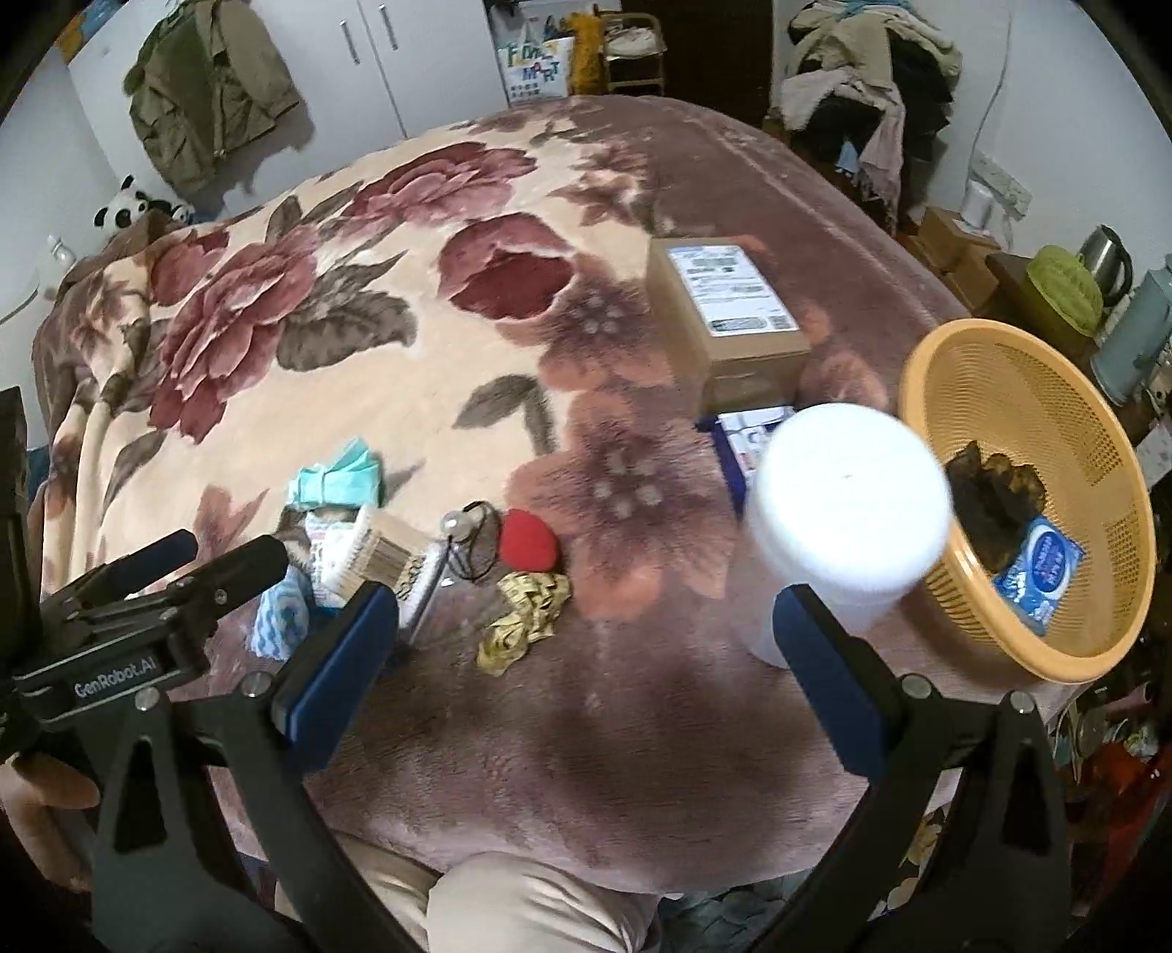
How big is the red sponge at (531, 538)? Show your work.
Real size: about 4.0 cm
Opposite edges: (527, 572), (534, 515)
Size in pixels = sqrt((534 - 527)^2 + (572 - 515)^2) = 57 px
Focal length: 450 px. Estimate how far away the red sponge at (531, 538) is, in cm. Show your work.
Distance from the camera = focal length * real size / size in pixels = 450 * 4.0 / 57 = 31.6 cm
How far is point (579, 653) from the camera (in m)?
0.281
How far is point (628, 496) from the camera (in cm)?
32.6
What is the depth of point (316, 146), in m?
1.119
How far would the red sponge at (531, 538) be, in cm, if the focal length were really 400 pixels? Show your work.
Distance from the camera = focal length * real size / size in pixels = 400 * 4.0 / 57 = 28.1 cm
